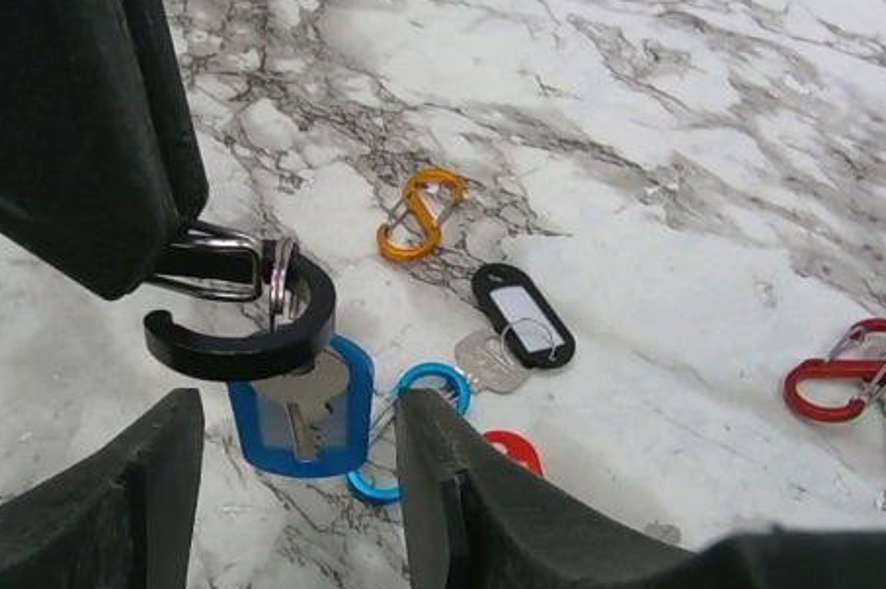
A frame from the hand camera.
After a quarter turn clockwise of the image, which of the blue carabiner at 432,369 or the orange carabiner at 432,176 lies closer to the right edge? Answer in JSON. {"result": "the orange carabiner"}
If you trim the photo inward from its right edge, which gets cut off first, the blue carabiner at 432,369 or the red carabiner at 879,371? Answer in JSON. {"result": "the red carabiner"}
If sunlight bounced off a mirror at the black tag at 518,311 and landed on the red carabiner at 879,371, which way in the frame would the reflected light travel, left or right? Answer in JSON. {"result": "right"}
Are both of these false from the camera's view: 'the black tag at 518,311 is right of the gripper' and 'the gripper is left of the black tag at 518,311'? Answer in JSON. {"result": "no"}
